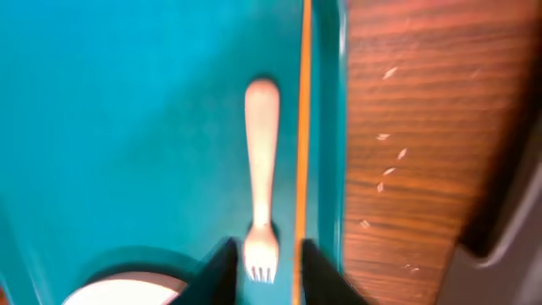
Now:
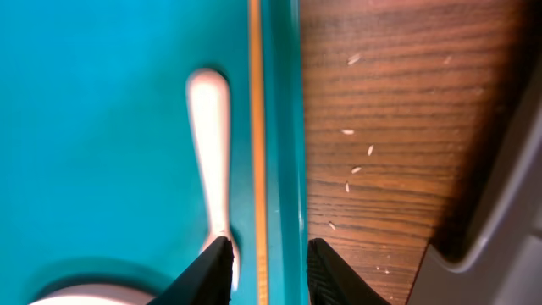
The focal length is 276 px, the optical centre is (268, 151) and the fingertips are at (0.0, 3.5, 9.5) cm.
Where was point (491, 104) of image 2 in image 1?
[515, 114]
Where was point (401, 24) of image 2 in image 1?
[433, 44]
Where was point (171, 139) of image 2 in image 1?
[225, 140]
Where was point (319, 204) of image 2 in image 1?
[354, 203]
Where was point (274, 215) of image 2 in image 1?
[313, 212]
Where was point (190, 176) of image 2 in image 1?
[238, 175]
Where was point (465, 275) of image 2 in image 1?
[489, 271]
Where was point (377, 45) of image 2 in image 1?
[411, 60]
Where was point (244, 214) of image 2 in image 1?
[285, 210]
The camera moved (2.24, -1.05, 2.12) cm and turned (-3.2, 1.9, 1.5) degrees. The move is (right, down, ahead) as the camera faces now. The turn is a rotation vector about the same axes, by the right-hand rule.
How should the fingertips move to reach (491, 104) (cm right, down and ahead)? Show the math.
In image 1: (515, 114)
Lens distortion: small
Corrected for the turn = (515, 114) rotated by (3.2, -1.9, -1.5) degrees = (500, 93)
Parallax in y = 93 - 104 = -11 px
Pixels from centre = 93 - 151 = -58 px
Depth = (focal length · move down - pixels from centre · move ahead) / parallax = (276 · (-1.05) - (-58) · 2.12) / (-11) = (-289.8 - (-122.96)) / (-11) = -166.84 / (-11) = 15.2 cm
Right of the camera ≈ 12.5 cm
Down from the camera ≈ -2.6 cm
Offset = (right, down, depth) - fingertips = (12.5, -2.6, 15.2) - (0.0, 3.5, 9.5) = (12.5, -6.1, 5.7) cm
Is that point where the fingertips would close? no
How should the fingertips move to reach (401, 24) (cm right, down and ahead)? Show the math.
In image 1: (433, 44)
Lens distortion: small
Corrected for the turn = (433, 44) rotated by (3.2, -1.9, -1.5) degrees = (422, 24)
Parallax in x = 422 - 401 = 21 px
Pixels from centre = 422 - 268 = 154 px
Depth = (focal length · move right - pixels from centre · move ahead) / parallax = (276 · 2.24 - 154 · 2.12) / 21 = (618.24 - 326.48) / 21 = 291.76 / 21 = 13.9 cm
Right of the camera = (x - centre x) · depth / focal length = (401 - 268) · 13.9 / 276 = 6.7 cm
Down from the camera = (y - centre y) · depth / focal length = (24 - 151) · 13.9 / 276 = -6.4 cm
Offset = (right, down, depth) - fingertips = (6.7, -6.4, 13.9) - (0.0, 3.5, 9.5) = (6.7, -9.9, 4.4) cm
Is that point where the fingertips would close? no
